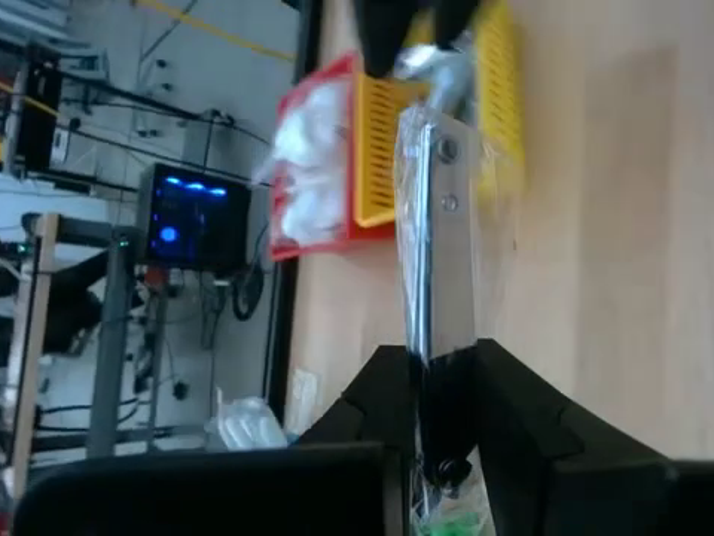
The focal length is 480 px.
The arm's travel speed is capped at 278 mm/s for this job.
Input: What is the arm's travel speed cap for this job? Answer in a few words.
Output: 278 mm/s
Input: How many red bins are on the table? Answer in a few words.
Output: Just one
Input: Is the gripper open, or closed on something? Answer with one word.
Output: Closed
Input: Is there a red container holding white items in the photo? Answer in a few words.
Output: Yes, there is.
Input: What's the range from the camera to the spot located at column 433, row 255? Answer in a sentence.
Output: The estimated depth of the spot located at column 433, row 255 from the camera is 97 mm.
